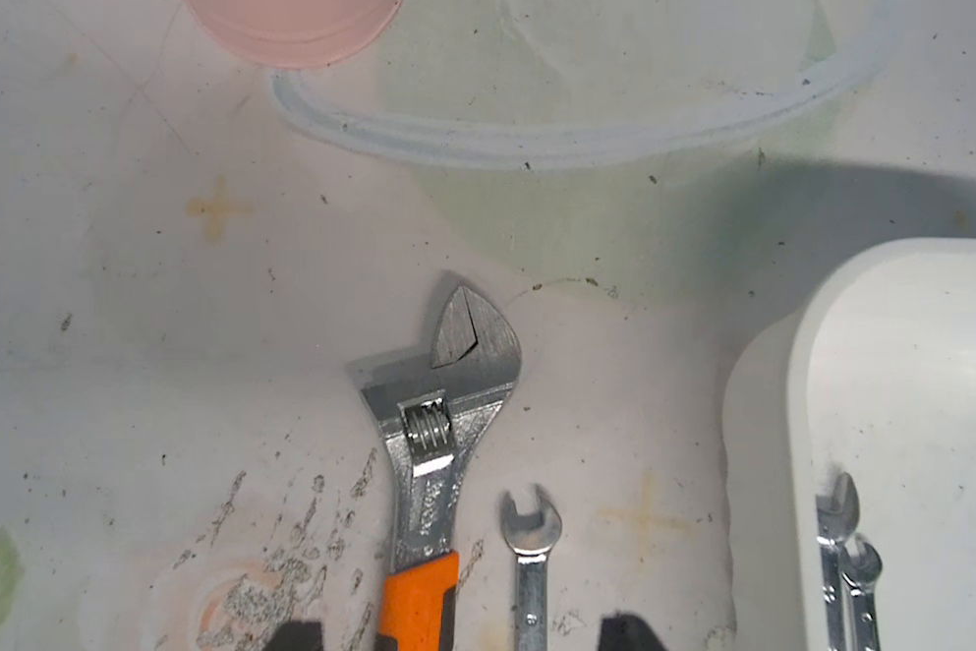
does the gripper's pointing line pass within 0.04 meters of the orange-handled adjustable wrench located at (426,519)
(a) Yes
(b) No
(b)
Is the small wrench located at (530,602) positioned less than 0.1 meters from the arm's fingertips?
(a) Yes
(b) No
(b)
Give the along-axis distance from the fingertip plane to the orange-handled adjustable wrench located at (426,519).
(a) 0.029 meters
(b) 0.170 meters
(c) 0.094 meters
(d) 0.052 meters
(c)
